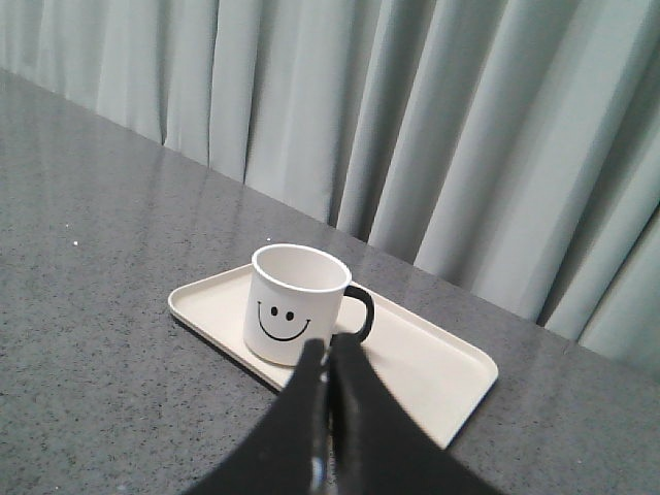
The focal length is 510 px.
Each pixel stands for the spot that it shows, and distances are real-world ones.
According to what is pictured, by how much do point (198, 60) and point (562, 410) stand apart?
779mm

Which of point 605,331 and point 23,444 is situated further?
point 605,331

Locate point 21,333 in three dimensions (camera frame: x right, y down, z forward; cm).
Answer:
(-26.2, 8.4, 43.9)

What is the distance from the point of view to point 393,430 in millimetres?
75

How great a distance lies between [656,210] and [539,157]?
0.465ft

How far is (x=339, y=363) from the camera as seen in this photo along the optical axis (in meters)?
0.097

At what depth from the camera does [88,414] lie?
37.6 centimetres

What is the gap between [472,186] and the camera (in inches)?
27.57

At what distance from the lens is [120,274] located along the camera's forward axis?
0.558 metres

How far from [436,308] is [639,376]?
24.6 centimetres

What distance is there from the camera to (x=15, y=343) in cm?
42.6

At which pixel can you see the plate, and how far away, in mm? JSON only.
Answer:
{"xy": [433, 362], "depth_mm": 531}

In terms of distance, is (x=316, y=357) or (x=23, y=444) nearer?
(x=316, y=357)

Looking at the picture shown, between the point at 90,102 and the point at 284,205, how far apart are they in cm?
58.6

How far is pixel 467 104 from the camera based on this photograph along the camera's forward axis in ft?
2.282

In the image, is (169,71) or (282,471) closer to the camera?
(282,471)

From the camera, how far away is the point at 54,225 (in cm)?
62.7

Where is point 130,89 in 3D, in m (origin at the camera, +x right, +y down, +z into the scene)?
(-0.401, -0.299, 1.046)
